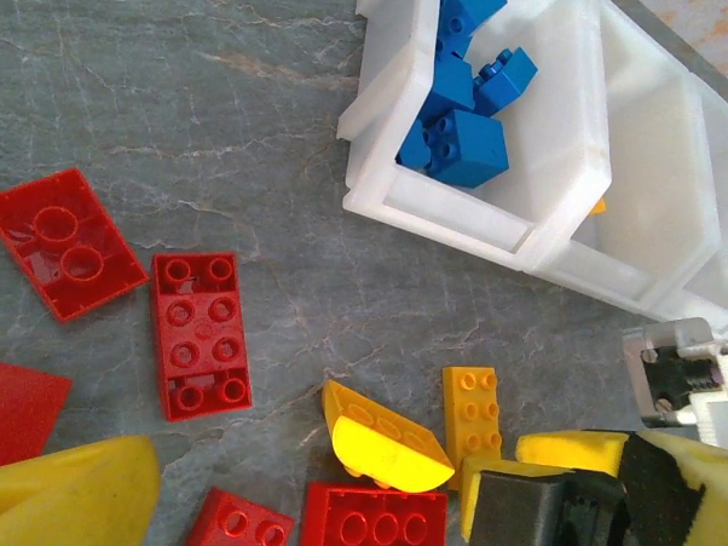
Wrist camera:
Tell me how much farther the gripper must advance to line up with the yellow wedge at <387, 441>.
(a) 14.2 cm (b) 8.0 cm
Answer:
b
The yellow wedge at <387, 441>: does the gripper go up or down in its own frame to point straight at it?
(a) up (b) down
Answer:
b
